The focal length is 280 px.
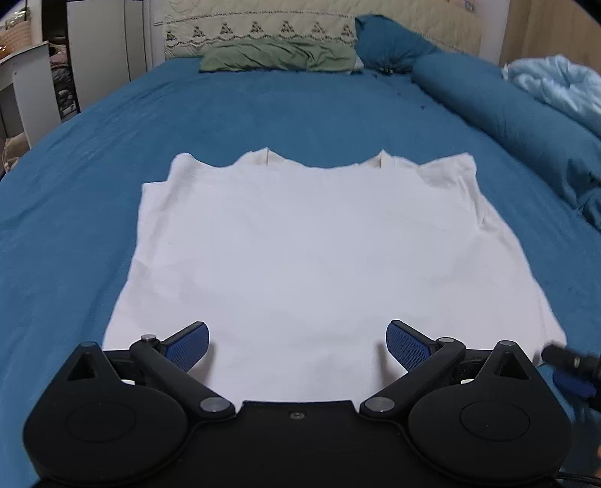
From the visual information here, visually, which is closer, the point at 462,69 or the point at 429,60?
the point at 462,69

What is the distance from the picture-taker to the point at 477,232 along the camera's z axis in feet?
0.95

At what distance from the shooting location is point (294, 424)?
2.19 inches

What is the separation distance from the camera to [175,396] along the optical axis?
2.56 inches

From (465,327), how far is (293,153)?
0.33m

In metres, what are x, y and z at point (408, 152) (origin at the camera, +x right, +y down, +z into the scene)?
(0.194, -0.189, 0.434)

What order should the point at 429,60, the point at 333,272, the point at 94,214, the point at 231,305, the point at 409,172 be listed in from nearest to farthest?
the point at 231,305 < the point at 333,272 < the point at 94,214 < the point at 409,172 < the point at 429,60

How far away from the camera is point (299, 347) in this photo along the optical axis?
0.20 meters

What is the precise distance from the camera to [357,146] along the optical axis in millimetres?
428

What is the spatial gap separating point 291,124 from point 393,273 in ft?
1.21

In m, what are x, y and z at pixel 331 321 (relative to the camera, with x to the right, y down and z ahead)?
(0.027, 0.046, 0.213)

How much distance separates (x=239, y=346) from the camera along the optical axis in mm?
193

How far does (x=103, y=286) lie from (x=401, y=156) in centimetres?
45.2

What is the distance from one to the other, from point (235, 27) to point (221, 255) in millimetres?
1422

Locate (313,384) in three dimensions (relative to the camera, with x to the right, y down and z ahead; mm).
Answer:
(11, 82, 175)

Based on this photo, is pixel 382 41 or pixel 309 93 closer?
pixel 309 93

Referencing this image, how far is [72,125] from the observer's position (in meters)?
0.48

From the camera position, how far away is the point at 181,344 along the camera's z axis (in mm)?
114

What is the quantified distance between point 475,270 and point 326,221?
0.552 feet

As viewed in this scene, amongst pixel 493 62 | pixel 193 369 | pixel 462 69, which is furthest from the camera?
pixel 493 62

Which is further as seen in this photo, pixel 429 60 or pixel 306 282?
pixel 429 60

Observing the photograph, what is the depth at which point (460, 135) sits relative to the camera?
53.6 centimetres

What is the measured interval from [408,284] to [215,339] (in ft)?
0.56
